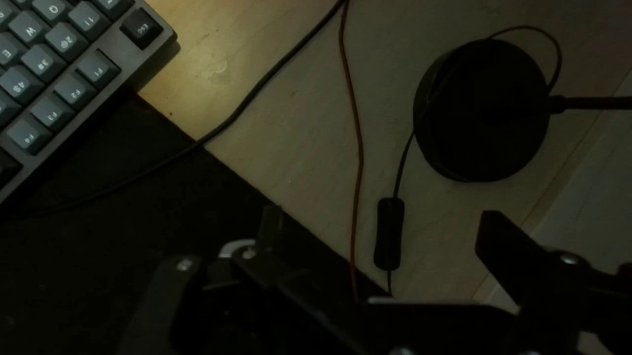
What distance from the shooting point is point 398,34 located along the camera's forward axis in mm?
292

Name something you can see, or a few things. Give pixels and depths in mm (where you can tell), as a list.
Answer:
- red cable [360,148]
- black inline switch [389,233]: 304 mm

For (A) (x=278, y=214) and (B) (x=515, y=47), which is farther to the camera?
(B) (x=515, y=47)

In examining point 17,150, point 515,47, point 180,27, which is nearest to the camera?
point 17,150

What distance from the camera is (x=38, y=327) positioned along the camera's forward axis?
0.847 ft

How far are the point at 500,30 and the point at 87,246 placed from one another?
1.215 feet

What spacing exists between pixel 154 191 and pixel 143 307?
19.3cm

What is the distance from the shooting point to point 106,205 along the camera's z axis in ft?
0.849

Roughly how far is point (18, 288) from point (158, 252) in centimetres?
9.4

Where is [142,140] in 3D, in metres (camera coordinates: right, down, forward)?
(-0.124, -0.027, 0.258)

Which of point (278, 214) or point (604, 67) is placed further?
point (604, 67)

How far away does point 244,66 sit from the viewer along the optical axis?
268mm

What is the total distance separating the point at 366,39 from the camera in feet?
0.939

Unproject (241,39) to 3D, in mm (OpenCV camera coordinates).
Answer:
(-55, -102, 265)

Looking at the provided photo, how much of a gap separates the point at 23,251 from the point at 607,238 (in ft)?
1.586

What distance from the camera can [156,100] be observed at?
0.257 metres

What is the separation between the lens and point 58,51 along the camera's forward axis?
21.3cm

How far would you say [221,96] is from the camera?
0.876 ft
